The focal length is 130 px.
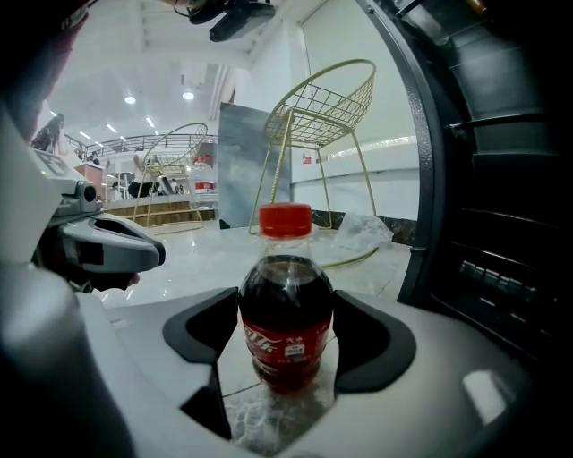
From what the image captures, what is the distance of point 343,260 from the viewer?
1.134 ft

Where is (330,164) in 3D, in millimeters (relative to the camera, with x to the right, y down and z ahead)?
(261, -328, 683)

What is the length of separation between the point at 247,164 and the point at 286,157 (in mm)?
306

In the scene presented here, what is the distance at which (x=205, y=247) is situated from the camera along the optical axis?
0.466m

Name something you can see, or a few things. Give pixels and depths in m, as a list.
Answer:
- floor [179,260]: 0.339 m
- soda bottle [284,291]: 0.077 m

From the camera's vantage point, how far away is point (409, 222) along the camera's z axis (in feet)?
1.321

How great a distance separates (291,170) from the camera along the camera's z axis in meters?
0.966

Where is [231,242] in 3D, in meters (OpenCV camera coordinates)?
(-0.210, 0.077, 0.524)

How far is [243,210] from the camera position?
2.674 feet

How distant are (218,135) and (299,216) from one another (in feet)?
2.871

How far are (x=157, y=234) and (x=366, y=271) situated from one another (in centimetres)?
99.9

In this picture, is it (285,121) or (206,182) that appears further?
(206,182)

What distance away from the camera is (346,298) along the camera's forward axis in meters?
0.084

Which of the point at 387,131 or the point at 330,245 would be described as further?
the point at 387,131

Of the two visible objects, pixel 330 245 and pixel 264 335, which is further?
pixel 330 245

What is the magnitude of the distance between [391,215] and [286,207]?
58.6cm

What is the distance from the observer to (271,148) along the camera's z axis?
0.849m

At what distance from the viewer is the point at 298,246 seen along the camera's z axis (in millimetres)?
84
